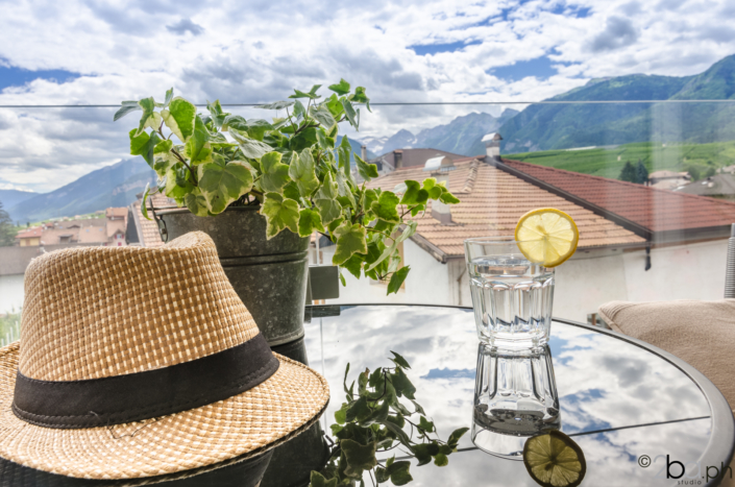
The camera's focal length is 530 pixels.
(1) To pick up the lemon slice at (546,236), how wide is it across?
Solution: Something like 6.3 centimeters.
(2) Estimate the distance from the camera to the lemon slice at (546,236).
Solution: Close to 52.5 centimeters.
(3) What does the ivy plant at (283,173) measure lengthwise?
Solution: Estimated 33.5 centimeters.
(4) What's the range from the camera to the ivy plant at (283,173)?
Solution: 46.6 centimeters.
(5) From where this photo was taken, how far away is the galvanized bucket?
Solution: About 53.9 centimeters.
